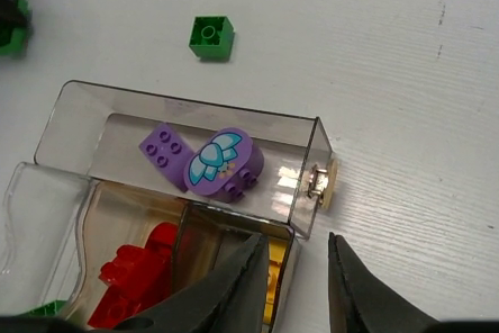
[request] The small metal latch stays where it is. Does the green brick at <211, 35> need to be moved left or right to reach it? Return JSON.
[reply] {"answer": "right"}
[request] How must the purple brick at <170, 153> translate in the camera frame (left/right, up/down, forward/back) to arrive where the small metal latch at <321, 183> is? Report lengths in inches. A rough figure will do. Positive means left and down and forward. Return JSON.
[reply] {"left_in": -5, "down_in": 1, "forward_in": -2}
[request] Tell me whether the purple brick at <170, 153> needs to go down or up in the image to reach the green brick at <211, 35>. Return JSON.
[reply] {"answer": "up"}
